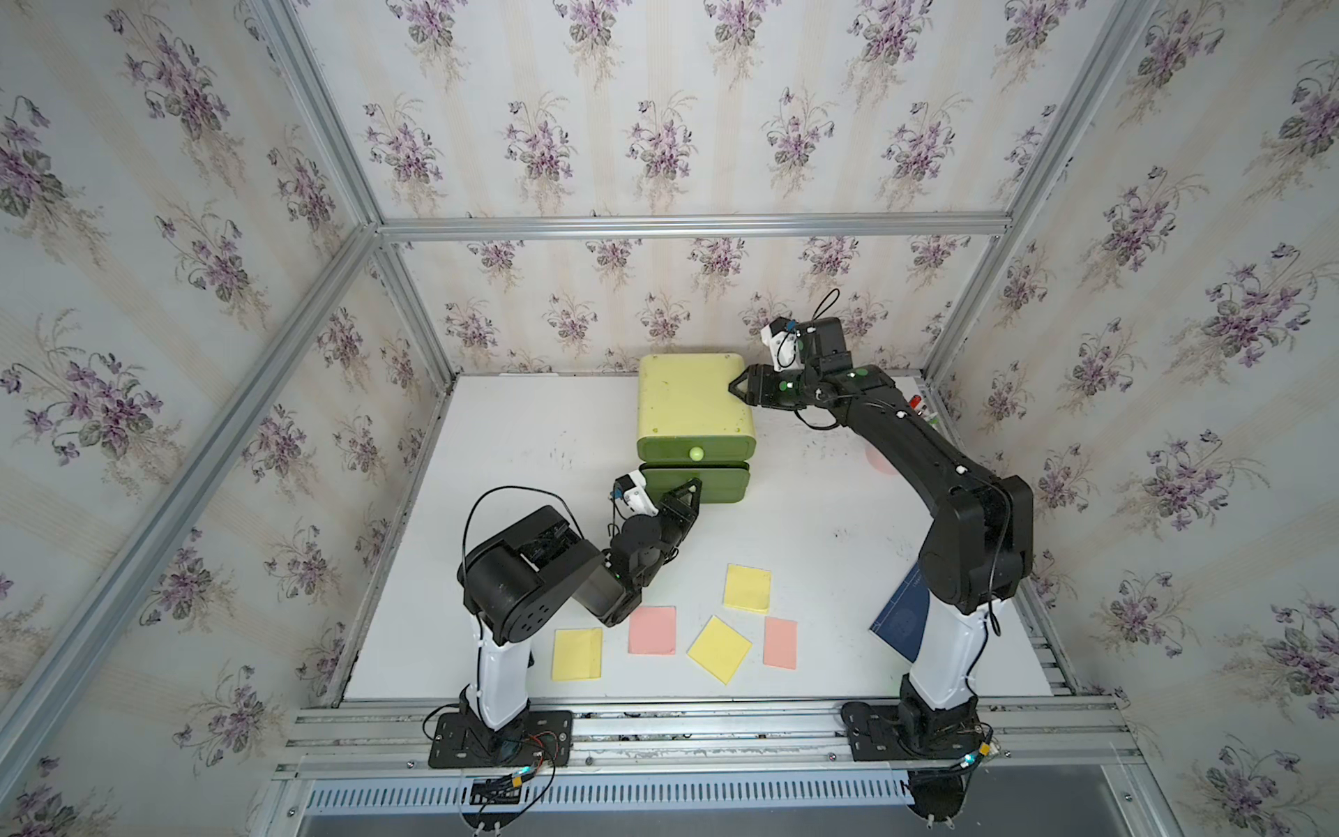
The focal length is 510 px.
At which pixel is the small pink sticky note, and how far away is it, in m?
(780, 640), 0.851 m
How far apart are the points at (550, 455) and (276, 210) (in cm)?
60.0
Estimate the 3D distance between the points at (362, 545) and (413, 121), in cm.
74.5
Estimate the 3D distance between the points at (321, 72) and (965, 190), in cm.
109.5
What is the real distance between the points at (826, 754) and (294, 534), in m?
0.86
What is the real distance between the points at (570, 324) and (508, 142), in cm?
39.4
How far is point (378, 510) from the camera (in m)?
0.99
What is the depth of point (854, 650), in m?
0.83
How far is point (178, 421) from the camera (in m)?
0.60
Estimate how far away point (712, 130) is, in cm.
87.0
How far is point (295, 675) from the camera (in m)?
0.77
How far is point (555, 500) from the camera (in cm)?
57.9
